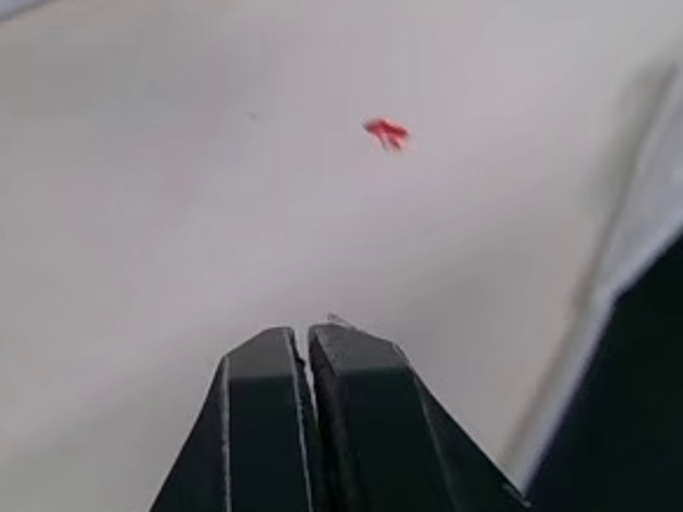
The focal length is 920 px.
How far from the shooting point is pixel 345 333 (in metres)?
0.088

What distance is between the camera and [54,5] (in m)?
0.314

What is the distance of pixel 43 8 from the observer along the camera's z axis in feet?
1.029

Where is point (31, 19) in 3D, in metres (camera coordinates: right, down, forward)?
(-0.107, -0.082, 0.311)

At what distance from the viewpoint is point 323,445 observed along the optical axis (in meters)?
0.077

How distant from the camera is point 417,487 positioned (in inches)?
2.72

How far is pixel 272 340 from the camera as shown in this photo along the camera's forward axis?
0.291ft

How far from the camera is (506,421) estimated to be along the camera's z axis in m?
0.220

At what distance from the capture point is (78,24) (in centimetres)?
31.0

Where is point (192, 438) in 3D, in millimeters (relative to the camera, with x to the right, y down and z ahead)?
(-13, 16, 77)

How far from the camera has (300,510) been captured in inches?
2.63
